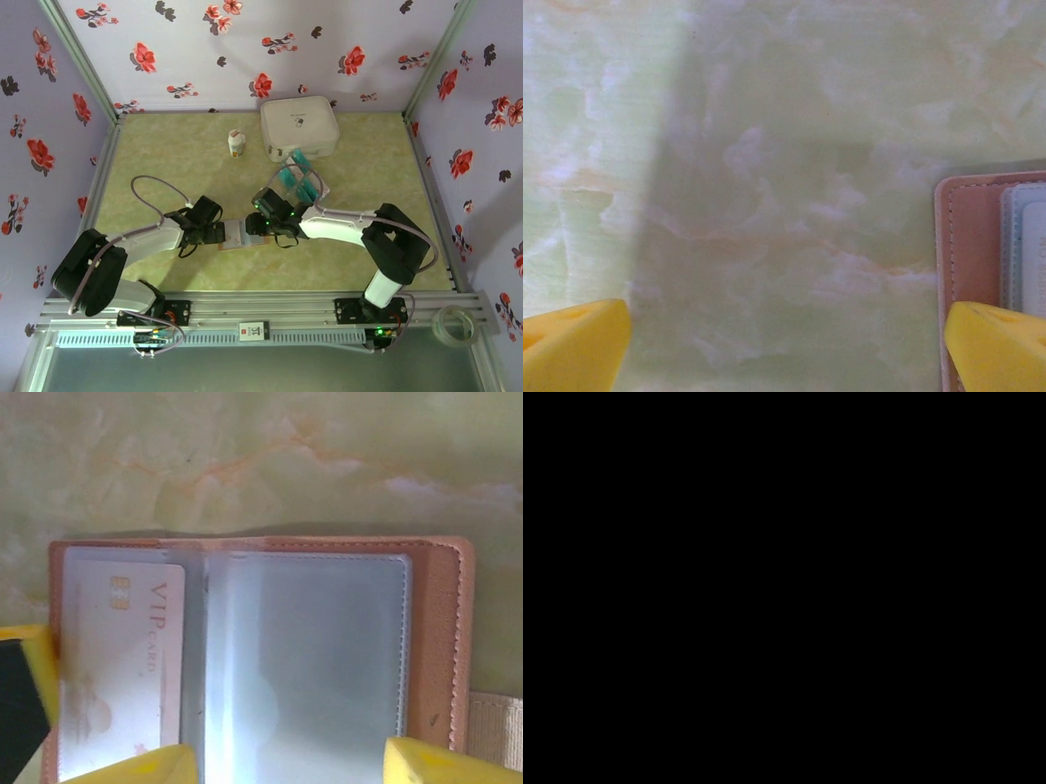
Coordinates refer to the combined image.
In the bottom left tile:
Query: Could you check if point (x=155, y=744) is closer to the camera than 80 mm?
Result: Nope
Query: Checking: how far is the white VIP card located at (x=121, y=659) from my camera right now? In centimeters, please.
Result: 15.7 cm
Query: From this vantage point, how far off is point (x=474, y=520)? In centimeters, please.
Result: 11.2 cm
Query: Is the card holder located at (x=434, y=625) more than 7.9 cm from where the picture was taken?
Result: Yep
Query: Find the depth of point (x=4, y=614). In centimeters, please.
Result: 19.7 cm
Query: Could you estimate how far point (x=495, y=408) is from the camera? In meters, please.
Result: 0.110 m
